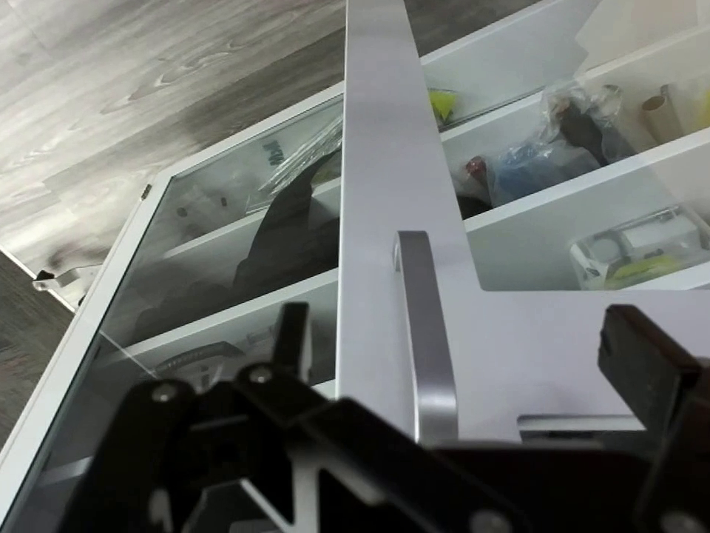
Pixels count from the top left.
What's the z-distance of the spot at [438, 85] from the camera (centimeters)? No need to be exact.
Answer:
116 centimeters
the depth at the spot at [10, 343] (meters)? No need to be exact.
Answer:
1.90 meters
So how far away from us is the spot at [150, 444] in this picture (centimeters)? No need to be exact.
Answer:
9 centimeters
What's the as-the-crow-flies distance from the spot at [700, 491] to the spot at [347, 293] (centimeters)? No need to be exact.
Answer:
18 centimeters
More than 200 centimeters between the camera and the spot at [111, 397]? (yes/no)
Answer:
no
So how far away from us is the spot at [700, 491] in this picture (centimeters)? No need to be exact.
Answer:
7 centimeters
